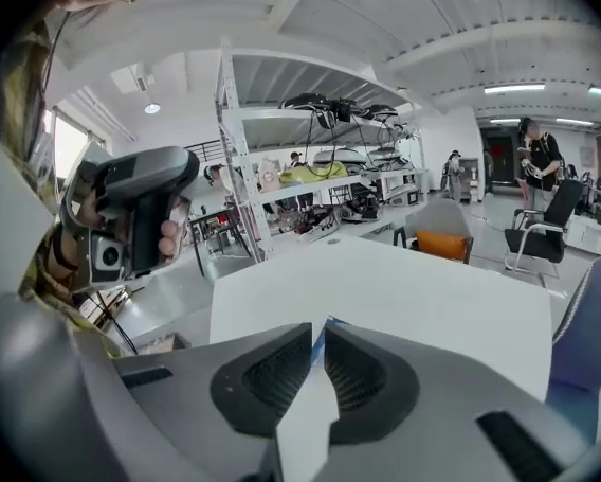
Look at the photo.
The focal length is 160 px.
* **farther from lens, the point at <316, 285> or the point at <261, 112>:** The point at <261, 112>
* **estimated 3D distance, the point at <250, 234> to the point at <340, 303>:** 112.6 cm
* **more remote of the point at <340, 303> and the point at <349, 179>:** The point at <349, 179>
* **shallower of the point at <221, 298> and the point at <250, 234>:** The point at <221, 298>
